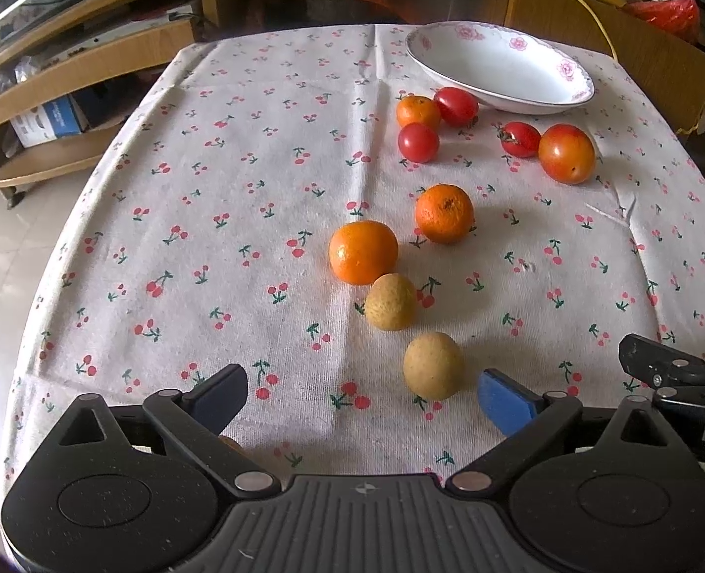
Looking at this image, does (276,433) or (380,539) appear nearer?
(380,539)

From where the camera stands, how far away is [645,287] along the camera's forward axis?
180mm

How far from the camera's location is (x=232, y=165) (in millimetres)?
244

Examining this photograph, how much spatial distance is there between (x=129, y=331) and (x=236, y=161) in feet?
0.456

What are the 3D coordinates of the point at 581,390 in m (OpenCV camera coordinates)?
(0.114, 0.052, 0.154)

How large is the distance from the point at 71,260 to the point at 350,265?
193mm

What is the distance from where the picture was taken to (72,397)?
0.157m

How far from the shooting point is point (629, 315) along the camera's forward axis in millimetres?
171

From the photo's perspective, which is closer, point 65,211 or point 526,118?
point 526,118

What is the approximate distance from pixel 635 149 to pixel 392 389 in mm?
312

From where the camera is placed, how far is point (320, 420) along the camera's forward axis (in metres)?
0.156

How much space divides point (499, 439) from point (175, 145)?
30.1cm

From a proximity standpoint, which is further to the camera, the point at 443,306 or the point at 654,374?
the point at 443,306

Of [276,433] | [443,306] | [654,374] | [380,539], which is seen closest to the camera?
[380,539]

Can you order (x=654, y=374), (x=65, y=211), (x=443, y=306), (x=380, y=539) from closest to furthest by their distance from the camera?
(x=380, y=539), (x=654, y=374), (x=443, y=306), (x=65, y=211)

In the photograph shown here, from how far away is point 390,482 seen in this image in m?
0.061

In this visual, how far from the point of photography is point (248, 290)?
0.628 feet

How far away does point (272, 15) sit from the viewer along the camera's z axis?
42.1cm

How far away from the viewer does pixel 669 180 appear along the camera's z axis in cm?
23.0

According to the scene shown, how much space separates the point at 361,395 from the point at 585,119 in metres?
0.318

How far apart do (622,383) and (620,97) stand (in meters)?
0.344

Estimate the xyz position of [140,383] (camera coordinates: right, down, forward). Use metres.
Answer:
(-0.110, 0.050, 0.164)

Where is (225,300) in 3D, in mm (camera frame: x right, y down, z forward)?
(-67, 7, 189)
